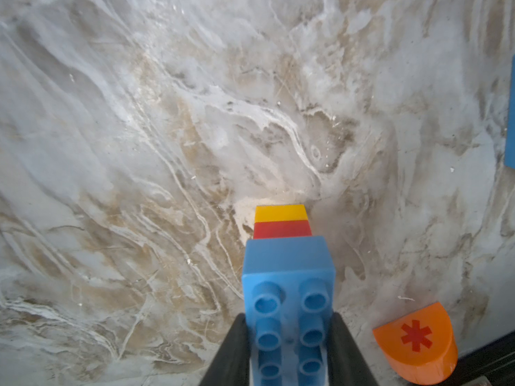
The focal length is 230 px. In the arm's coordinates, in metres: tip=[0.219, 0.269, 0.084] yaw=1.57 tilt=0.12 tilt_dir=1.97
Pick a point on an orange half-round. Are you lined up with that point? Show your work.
Orange half-round: pixel (417, 343)
Spot straight below the gripper: (291, 326)
Error right in the image ≈ 0.111 m
Error up in the image ≈ -0.097 m
Image right, in the arm's axes = (cos(yaw), sin(yaw)) = (cos(1.57), sin(1.57)) = (0.001, 1.000)
Image up, in the arm's axes = (-sin(yaw), cos(yaw)) = (-1.000, 0.001)
Move = error right * image right + error up * image up = 0.111 * (0.001, 1.000) + (-0.097) * (-1.000, 0.001) = (0.097, 0.111) m
New position = tip + move = (0.219, 0.269) + (0.097, 0.111) = (0.316, 0.380) m
Distance to move = sqrt(0.097^2 + 0.111^2) = 0.147 m
Lined up (within 0.02 m)? 0.147 >= 0.02, so no
